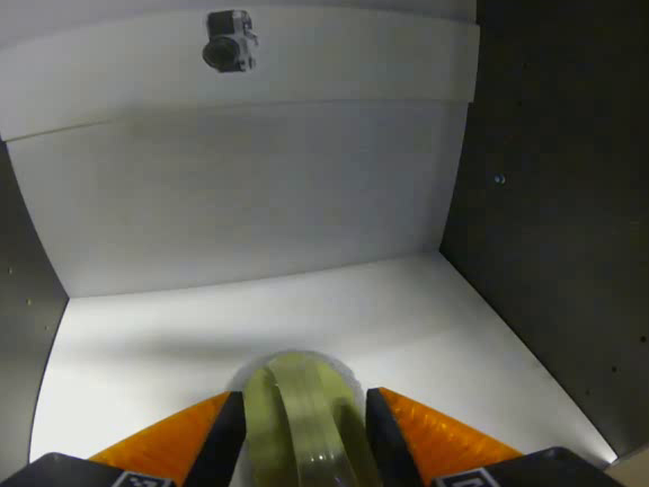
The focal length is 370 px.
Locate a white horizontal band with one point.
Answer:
(227,83)

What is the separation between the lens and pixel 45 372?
0.696 feet

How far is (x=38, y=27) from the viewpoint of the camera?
14.4 centimetres

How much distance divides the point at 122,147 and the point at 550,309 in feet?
1.111

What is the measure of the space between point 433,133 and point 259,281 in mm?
221

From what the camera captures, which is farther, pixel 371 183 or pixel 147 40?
pixel 371 183

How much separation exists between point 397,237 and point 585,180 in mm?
195

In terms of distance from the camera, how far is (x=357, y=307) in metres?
0.313

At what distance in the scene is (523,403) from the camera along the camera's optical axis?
216mm

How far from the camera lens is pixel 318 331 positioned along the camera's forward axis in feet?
0.944

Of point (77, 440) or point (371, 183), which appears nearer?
point (77, 440)

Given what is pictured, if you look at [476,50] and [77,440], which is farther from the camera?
[476,50]

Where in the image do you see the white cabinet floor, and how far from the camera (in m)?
[148,352], 0.256 m

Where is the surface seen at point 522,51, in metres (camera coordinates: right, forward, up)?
(0.143, 0.192, 0.149)

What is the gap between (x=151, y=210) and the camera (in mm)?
262

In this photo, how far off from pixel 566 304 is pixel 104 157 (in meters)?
0.351

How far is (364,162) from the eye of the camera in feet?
0.935

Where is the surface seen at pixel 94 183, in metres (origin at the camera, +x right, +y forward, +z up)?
(-0.176, 0.232, 0.050)

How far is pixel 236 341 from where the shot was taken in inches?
10.88
